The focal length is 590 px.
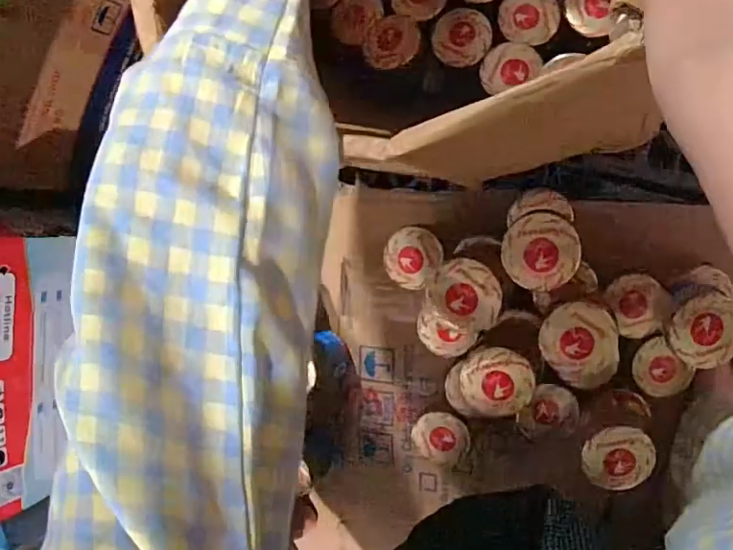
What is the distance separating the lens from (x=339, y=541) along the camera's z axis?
1.939ft

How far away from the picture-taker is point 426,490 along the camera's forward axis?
545 millimetres

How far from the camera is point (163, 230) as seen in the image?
204 mm

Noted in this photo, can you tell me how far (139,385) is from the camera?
18.2 centimetres

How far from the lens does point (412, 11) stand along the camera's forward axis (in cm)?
43.1

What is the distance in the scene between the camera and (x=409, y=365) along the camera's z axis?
0.539 metres

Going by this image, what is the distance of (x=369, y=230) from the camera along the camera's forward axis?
1.751 feet
